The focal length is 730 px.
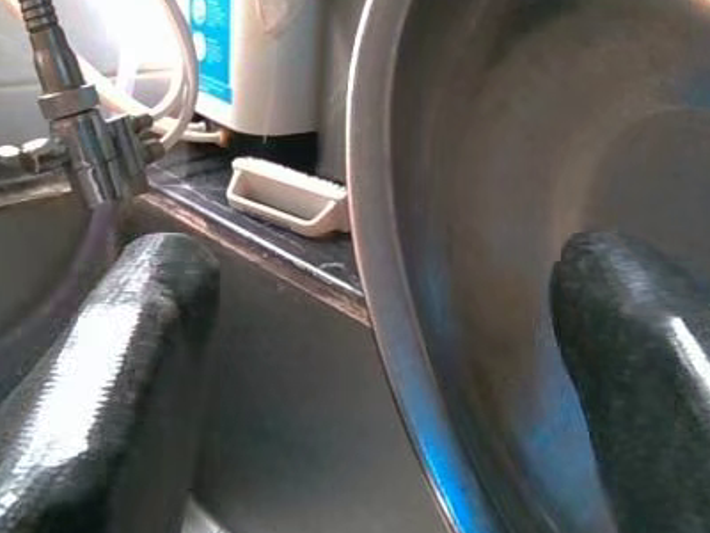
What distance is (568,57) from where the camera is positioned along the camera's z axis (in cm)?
15.2

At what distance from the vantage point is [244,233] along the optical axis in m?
0.384

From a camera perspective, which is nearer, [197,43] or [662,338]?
[662,338]

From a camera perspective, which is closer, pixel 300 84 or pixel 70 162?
pixel 70 162

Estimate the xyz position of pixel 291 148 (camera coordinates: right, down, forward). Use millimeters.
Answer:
(-41, -77, 456)

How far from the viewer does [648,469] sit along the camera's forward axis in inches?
2.90

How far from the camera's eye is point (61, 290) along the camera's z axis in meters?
0.464

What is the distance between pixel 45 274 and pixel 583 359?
42.9 centimetres

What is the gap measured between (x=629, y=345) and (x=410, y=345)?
25 mm

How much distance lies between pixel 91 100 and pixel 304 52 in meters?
0.166

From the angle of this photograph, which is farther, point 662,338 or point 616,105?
point 616,105

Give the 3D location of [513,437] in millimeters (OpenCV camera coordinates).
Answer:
(24, 26, 111)

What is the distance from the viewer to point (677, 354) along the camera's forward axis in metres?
0.072

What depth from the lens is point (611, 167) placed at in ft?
0.507

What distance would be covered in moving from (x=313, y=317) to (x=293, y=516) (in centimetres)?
13.1

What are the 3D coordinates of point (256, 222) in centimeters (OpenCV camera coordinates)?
(-5.5, -2.5, 39.4)

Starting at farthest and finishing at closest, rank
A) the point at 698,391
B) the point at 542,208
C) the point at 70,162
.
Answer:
1. the point at 70,162
2. the point at 542,208
3. the point at 698,391

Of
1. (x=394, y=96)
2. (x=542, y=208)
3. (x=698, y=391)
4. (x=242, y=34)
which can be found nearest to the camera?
(x=698, y=391)

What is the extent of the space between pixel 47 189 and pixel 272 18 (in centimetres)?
17.8

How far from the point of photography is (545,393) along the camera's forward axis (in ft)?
0.390

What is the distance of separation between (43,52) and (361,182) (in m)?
0.236

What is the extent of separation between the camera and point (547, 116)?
0.485ft

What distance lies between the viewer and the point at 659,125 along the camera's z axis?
0.534ft
